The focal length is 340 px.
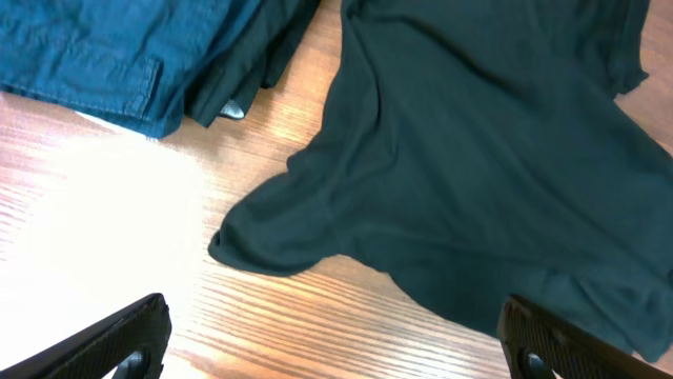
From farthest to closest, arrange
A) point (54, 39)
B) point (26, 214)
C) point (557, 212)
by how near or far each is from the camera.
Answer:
point (557, 212)
point (26, 214)
point (54, 39)

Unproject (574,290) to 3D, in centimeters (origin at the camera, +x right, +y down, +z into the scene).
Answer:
(28.2, 11.9, 40.2)

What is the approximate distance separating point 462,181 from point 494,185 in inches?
1.57

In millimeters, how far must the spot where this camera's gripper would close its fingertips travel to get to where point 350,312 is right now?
298

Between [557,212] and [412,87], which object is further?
[557,212]

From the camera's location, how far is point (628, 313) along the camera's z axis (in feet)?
1.353

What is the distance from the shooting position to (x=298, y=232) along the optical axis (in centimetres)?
34.3

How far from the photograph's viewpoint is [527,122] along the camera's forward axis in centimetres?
38.1

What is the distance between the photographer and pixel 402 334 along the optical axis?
0.387 m

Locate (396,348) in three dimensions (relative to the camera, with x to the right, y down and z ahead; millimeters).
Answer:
(67, 181, 387)

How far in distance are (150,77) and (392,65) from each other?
0.226 metres

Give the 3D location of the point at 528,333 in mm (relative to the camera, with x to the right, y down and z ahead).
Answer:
(46, 34, 81)

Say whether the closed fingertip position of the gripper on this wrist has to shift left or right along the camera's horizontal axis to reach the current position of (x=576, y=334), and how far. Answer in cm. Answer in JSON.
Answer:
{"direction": "right", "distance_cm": 5.0}

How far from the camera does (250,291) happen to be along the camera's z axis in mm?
358

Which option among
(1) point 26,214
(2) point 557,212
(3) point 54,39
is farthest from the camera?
(2) point 557,212

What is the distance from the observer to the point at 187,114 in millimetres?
281

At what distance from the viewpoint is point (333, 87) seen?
1.147 ft

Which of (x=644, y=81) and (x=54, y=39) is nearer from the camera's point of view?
(x=54, y=39)

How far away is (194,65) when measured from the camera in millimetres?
255

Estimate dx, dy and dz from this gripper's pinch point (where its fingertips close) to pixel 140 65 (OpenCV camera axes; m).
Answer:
(-0.140, -0.122, 0.146)

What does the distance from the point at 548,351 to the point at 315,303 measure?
316 millimetres

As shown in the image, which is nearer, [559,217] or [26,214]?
[26,214]

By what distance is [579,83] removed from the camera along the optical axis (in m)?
0.380

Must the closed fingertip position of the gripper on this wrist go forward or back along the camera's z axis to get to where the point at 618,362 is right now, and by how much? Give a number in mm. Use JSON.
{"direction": "back", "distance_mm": 36}

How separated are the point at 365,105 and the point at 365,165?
0.061 m

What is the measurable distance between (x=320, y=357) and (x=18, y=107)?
385 millimetres

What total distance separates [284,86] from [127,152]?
0.545ft
